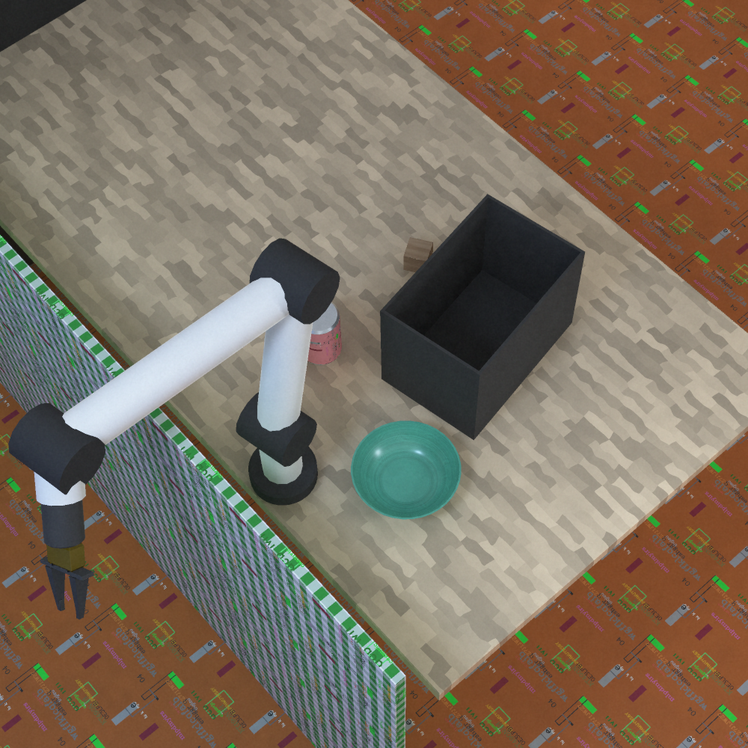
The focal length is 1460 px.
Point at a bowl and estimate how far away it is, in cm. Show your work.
Position in the image: (405, 470)
Opposite edges: (351, 469), (461, 469)
Apparent size = 461 - 351 = 110 px
Actual size: about 18.3 cm
Distance = focal length * actual size / apparent size = 1460 * 18.3 / 110 = 242.9 cm
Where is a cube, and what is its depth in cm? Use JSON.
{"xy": [417, 253], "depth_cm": 264.4}
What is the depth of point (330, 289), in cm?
207.3
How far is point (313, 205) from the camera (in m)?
2.759
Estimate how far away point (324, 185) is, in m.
2.782
